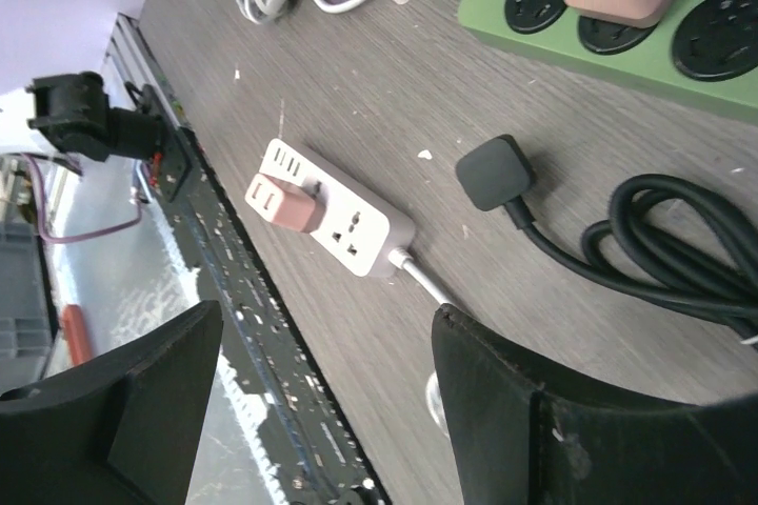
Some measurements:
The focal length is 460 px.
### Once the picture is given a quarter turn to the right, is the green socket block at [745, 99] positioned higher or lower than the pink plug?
Lower.

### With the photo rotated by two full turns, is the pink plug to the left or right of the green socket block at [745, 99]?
Left.

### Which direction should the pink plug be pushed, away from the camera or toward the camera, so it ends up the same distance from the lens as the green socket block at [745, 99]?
Toward the camera.

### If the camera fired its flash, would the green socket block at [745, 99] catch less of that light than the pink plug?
No.

